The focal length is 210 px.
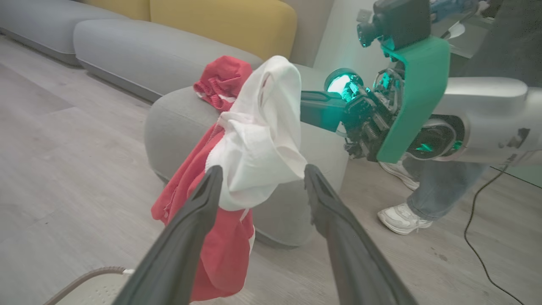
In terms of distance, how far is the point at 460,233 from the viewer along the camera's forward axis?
0.910 meters

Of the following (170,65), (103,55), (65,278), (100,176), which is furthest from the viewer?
(103,55)

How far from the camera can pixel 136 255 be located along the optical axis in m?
0.550

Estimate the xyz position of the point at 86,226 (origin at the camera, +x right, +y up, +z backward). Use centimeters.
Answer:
(-53.4, -23.7, -58.2)

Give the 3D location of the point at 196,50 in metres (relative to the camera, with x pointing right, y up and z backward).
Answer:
(-0.395, 0.518, -1.113)

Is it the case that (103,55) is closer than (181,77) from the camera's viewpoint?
No

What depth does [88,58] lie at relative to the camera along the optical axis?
1305 millimetres

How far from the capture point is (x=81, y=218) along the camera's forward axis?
597mm

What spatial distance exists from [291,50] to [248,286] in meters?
1.565

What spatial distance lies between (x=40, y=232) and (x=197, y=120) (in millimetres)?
539

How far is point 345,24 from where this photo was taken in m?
1.667

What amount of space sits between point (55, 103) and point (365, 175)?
1719 millimetres

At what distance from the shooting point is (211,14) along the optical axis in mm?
1480

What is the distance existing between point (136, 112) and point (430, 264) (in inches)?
60.91

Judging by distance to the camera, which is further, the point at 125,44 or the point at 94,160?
the point at 125,44

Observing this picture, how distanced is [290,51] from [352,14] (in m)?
0.593

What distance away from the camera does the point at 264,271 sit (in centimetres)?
59.9

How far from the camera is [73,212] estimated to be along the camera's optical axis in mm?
606

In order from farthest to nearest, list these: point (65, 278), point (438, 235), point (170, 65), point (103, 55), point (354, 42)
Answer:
point (354, 42)
point (103, 55)
point (170, 65)
point (438, 235)
point (65, 278)

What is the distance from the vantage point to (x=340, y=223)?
0.075 metres

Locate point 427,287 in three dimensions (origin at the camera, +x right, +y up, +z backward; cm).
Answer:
(53.1, -47.9, -66.1)

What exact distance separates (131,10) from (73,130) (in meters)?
1.405

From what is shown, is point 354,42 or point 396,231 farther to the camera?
point 354,42
